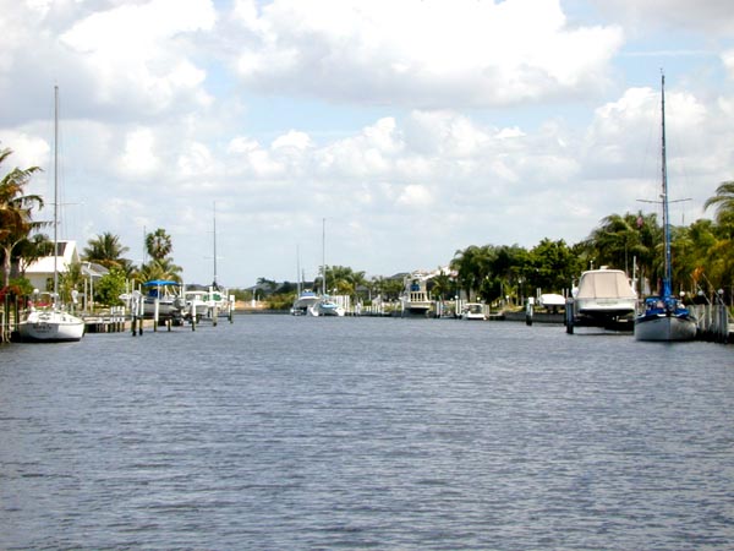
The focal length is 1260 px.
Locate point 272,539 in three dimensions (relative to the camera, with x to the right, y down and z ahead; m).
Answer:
(-1.45, 4.03, 19.27)

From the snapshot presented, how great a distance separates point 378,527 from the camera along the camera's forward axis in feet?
65.9

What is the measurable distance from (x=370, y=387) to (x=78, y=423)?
47.2ft

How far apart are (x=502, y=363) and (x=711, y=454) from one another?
35262 millimetres

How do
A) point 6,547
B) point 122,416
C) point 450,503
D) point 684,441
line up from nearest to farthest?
point 6,547
point 450,503
point 684,441
point 122,416

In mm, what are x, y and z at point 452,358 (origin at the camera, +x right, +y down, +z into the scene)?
(4617, 4484, 68500)

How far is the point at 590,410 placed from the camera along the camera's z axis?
37219mm

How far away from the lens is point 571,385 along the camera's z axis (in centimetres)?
4703

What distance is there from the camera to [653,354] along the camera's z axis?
67.9 m

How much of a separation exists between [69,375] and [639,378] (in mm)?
23100

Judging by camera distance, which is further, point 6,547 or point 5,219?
point 5,219

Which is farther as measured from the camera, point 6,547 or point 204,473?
point 204,473

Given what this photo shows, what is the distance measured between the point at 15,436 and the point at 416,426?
10.1 metres

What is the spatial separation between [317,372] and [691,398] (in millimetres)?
18764

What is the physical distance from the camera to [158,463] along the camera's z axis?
86.7 ft

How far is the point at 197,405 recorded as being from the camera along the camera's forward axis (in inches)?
1527

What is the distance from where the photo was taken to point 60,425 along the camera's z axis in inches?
1303

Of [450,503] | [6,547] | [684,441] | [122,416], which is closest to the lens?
[6,547]

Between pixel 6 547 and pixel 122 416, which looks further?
pixel 122 416

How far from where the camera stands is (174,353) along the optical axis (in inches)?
2931

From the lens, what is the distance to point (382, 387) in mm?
45938

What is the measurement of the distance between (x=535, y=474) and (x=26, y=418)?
15977 millimetres

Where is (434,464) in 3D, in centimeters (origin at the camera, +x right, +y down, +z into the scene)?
(141, 393, 2622)
